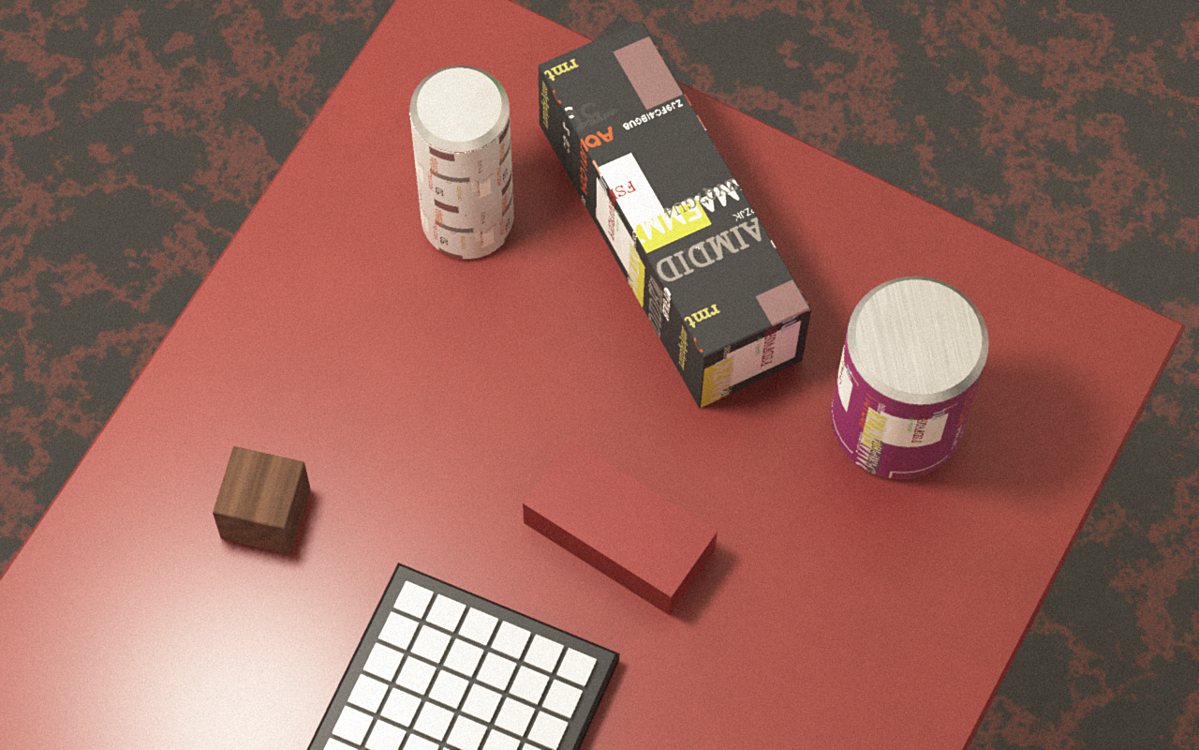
<question>Please, the length of the box @ column 672, row 214? Round it. Tell me briefly.</question>
<answer>0.2 m, roughly.</answer>
<question>In this image, is the cube @ column 261, row 500 narrower than 0.03 m? Answer yes or no.</question>
<answer>no</answer>
<question>Estimate the camera's range to the box @ column 672, row 214. Round it. Answer in a sentence.</question>
<answer>I'd say 1.5 m.</answer>
